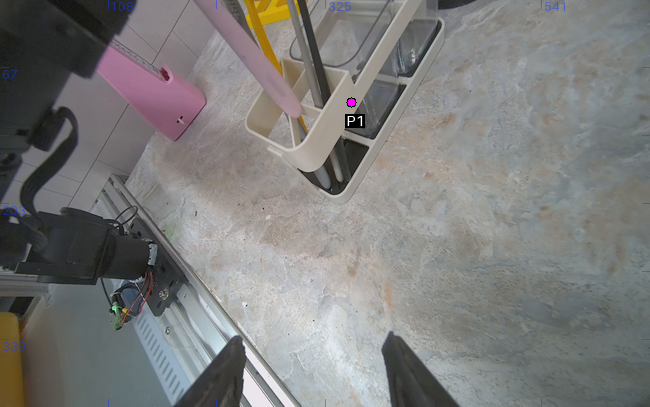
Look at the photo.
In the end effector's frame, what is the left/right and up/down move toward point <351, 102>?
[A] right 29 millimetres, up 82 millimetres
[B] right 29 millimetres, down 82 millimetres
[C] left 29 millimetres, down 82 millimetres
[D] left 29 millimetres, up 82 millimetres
A

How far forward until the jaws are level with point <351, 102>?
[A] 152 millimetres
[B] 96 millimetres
A

